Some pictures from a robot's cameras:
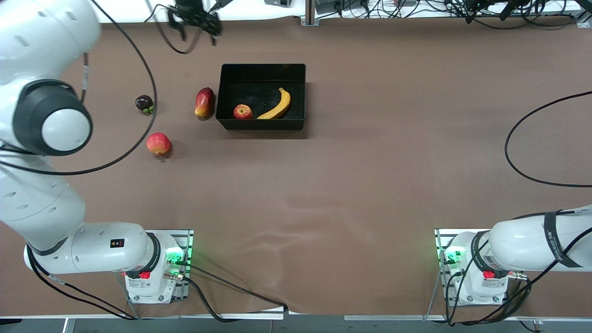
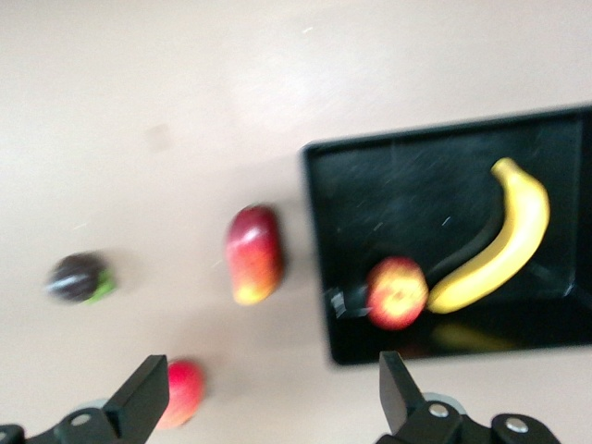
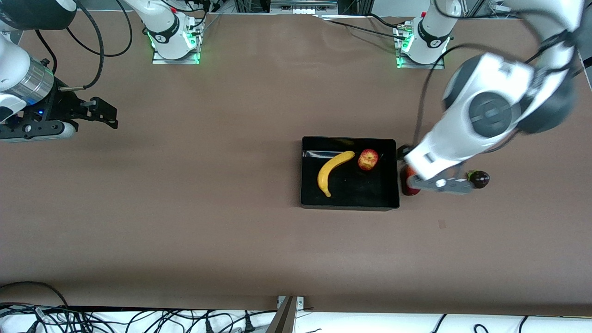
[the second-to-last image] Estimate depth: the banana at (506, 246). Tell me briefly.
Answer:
40.2 centimetres.
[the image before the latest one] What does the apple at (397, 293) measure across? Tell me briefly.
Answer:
Approximately 7.0 centimetres.
